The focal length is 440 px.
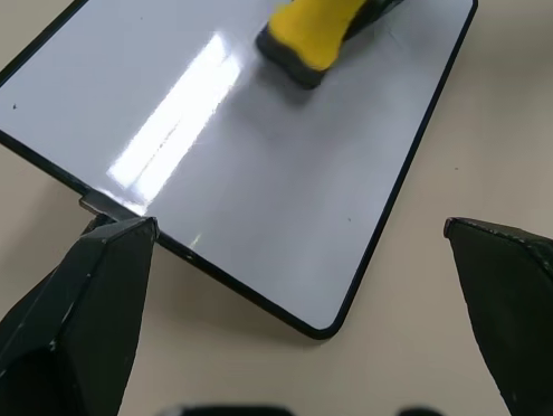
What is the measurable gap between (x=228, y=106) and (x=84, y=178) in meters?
0.076

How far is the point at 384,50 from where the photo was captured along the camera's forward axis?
10.29 inches

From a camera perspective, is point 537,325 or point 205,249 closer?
point 537,325

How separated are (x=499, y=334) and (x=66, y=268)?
77 mm

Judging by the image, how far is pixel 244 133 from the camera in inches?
8.52

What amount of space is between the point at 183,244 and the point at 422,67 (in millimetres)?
183

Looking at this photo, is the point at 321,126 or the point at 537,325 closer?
the point at 537,325

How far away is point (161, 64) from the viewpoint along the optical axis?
20.5cm

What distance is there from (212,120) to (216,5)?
0.063 m

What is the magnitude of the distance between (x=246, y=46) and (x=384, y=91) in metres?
0.086

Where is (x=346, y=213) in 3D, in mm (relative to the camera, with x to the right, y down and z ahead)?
(36, 2, 230)

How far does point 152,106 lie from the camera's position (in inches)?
7.89

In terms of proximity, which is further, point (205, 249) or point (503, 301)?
point (205, 249)

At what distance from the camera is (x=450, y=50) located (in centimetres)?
28.4

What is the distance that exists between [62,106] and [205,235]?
8.3 centimetres

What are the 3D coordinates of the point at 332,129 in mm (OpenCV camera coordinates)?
(30, -42, 237)

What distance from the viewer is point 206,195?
0.204 metres

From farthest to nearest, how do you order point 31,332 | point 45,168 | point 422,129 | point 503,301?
point 422,129, point 45,168, point 503,301, point 31,332

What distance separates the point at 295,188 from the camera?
222 mm

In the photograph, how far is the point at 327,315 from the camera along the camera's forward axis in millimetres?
216

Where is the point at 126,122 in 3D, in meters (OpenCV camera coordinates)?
(-0.067, -0.038, 0.194)

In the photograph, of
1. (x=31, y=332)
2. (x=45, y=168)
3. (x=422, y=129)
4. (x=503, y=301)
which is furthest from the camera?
(x=422, y=129)

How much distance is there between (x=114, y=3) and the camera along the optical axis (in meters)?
0.202
